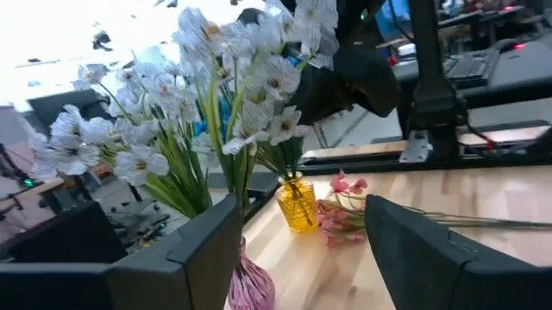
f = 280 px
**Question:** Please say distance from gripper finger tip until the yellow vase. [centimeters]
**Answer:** 39.1 cm

